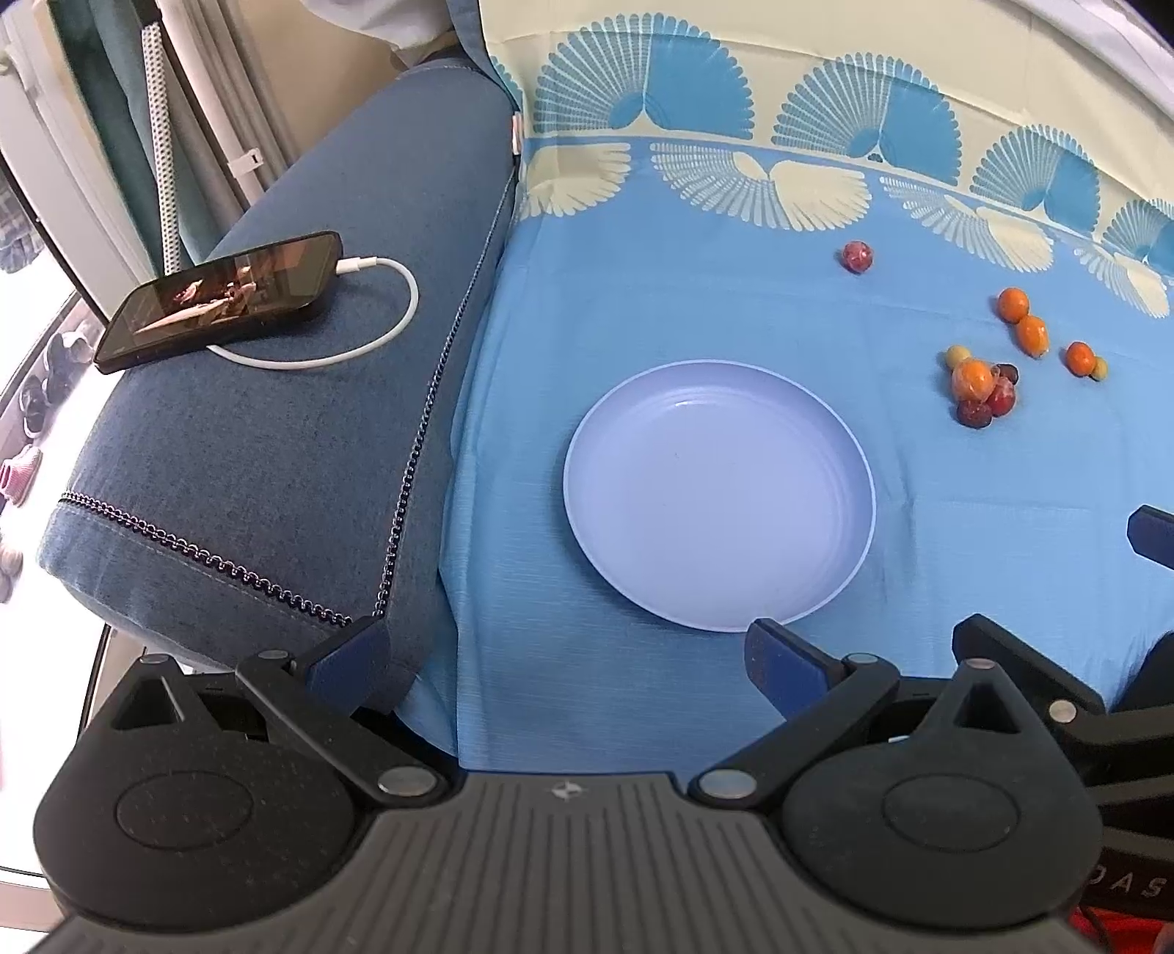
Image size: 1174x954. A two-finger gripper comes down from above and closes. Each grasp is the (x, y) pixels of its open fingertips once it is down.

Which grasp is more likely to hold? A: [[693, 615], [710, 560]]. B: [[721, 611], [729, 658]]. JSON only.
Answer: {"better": "B", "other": "misses"}

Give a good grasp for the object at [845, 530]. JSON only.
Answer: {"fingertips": [[585, 600], [635, 548]]}

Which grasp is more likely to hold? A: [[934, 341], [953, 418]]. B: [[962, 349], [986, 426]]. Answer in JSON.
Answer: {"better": "B", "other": "slips"}

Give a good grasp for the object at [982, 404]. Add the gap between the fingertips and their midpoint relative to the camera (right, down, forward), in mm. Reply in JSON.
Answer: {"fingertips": [[940, 369], [1018, 401]], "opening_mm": 84, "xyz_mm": [344, -89, 357]}

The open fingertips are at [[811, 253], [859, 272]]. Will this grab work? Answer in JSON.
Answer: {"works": false, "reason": "slips"}

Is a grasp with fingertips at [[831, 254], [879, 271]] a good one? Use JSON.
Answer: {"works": true}

